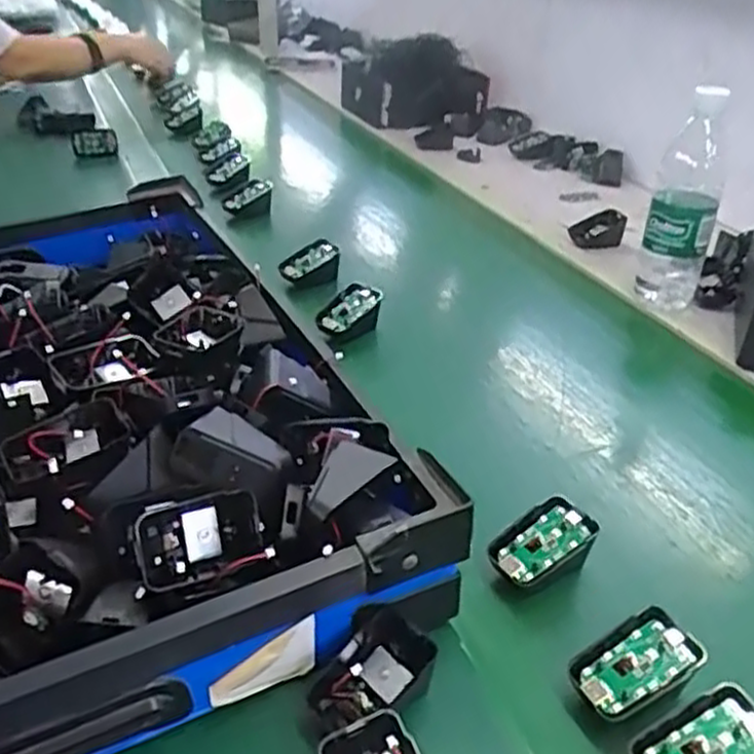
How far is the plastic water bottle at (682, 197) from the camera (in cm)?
81.2
